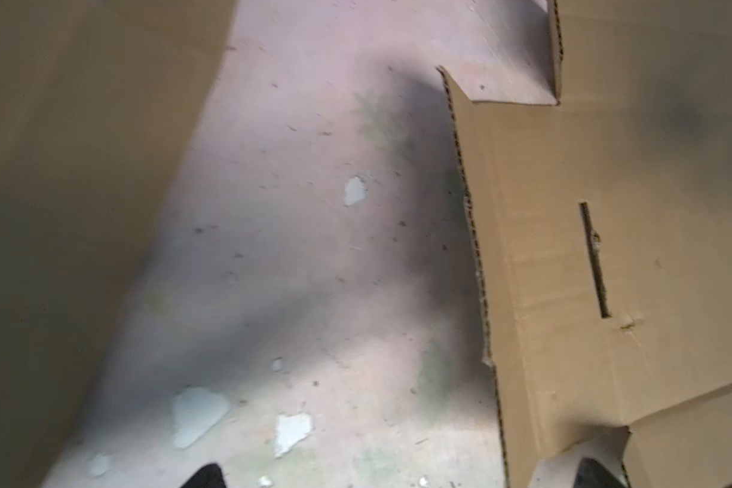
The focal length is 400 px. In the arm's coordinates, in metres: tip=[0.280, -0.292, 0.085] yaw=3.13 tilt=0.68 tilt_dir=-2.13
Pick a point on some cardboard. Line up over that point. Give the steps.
Cardboard: at (35, 5)
Going straight down, the gripper lands at: (318, 398)
Error right in the picture: about -0.100 m
Error up in the picture: about 0.132 m
Picture right, in the arm's axes = (cos(yaw), sin(yaw)) = (cos(3.13), sin(3.13)) = (-1.000, 0.012)
Picture up, in the arm's axes = (-sin(yaw), cos(yaw)) = (-0.012, -1.000)
Move = error right * picture right + error up * picture up = -0.100 * (-1.000, 0.012) + 0.132 * (-0.012, -1.000) = (0.098, -0.133) m
Target = tip + move = (0.280, -0.292) + (0.098, -0.133) = (0.378, -0.425) m
Distance to move = sqrt(0.098^2 + (-0.133)^2) = 0.165 m
Lined up before the move (within 0.02 m)? 0.165 >= 0.02, so no
